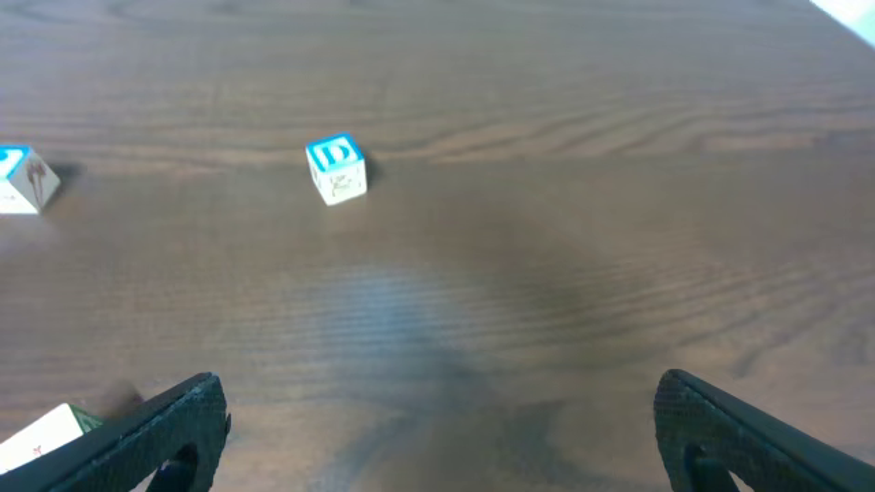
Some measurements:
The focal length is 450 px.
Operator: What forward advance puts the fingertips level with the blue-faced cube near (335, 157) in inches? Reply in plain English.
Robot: Along the tool axis, the blue-faced cube near (335, 157) sits beyond the tool tip by 8.2 inches.
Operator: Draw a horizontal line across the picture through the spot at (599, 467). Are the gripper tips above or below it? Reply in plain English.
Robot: In the picture, the gripper tips are above the spot at (599, 467).
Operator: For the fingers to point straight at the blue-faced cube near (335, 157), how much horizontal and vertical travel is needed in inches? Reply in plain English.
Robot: In the wrist camera view, aligning the jaws with the blue-faced cube near (335, 157) takes a move of 2.5 inches to the left and 0.1 inches up.
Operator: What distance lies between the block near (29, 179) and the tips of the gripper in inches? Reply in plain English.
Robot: The Euclidean distance from the gripper fingertips to the block near (29, 179) is 12.5 inches.
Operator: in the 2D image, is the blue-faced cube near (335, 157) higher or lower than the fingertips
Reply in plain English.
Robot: In the 2D image, the blue-faced cube near (335, 157) appears higher than the fingertips.
